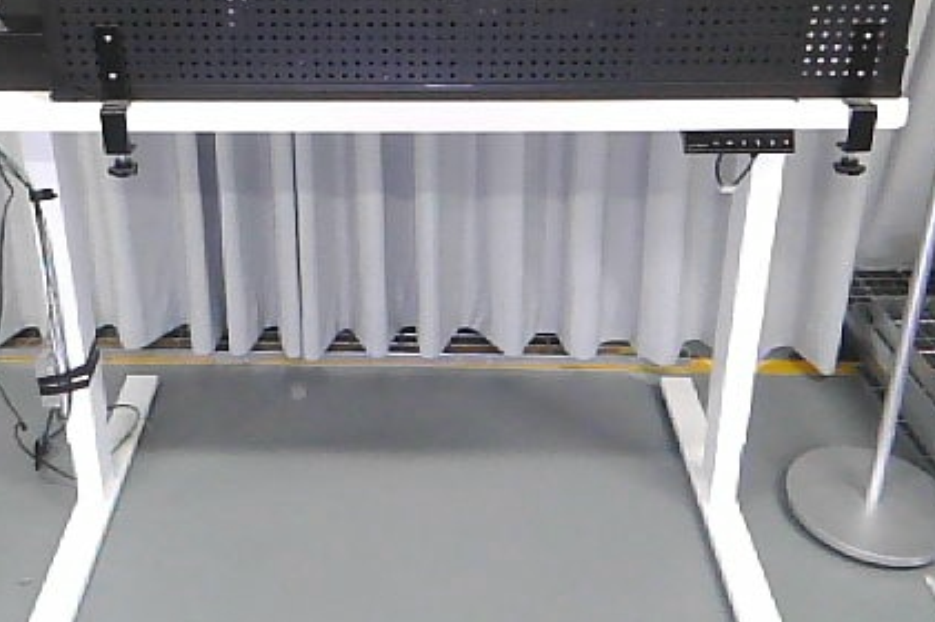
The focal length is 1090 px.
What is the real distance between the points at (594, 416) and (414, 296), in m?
0.43
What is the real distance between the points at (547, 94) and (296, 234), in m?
0.92
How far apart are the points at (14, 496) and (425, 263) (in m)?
0.86
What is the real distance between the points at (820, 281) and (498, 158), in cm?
68.6
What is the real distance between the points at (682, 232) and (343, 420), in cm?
74.6
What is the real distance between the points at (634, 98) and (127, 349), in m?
1.40
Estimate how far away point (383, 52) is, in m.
1.25
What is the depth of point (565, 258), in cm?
214.2
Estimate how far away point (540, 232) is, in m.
2.17
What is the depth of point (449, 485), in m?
1.94
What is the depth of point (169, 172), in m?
2.12
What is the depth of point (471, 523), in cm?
184.5
